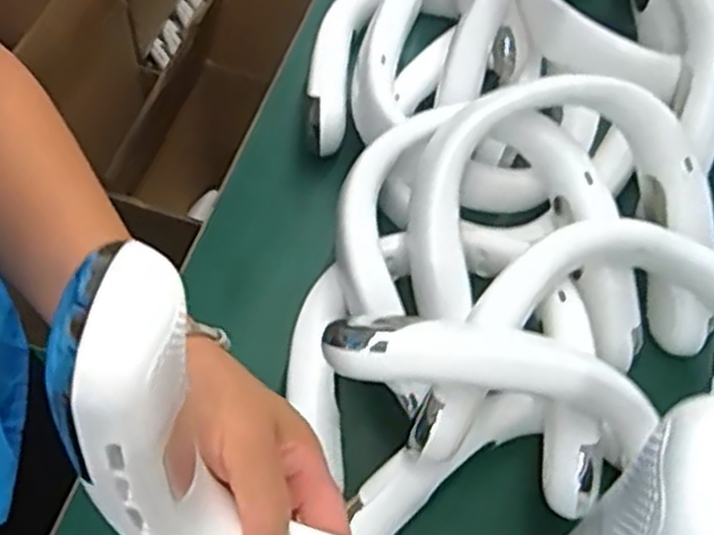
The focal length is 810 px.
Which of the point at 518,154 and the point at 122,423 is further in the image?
the point at 518,154

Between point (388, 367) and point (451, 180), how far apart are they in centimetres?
16.8

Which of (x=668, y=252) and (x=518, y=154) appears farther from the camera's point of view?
(x=518, y=154)

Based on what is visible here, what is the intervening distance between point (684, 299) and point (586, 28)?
0.229 meters

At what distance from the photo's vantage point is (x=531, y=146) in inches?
22.51

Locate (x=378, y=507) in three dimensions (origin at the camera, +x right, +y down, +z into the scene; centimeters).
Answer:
(1.2, 14.4, 48.2)

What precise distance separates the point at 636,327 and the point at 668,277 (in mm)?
38

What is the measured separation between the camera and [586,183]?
1.836 ft

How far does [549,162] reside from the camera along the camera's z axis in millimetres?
567

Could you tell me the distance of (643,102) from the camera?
1.770 ft

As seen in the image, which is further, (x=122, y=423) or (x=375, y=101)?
(x=375, y=101)

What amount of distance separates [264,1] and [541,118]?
0.694m

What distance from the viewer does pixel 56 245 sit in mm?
368

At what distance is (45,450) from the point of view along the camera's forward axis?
743 millimetres

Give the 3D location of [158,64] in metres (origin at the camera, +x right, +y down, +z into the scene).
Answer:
(-0.340, -0.346, 1.370)

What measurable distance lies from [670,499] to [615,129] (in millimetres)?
431

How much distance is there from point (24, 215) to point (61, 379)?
0.611ft

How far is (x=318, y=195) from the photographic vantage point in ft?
2.112

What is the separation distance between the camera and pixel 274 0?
112.6 centimetres

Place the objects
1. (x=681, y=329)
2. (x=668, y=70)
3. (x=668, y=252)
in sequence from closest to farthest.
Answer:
1. (x=668, y=252)
2. (x=681, y=329)
3. (x=668, y=70)

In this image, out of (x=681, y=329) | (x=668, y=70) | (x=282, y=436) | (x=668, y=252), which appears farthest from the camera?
(x=668, y=70)

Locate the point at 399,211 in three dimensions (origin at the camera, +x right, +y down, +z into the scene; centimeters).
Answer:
(3.2, -4.3, 63.3)

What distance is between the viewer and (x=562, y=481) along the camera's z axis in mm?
470
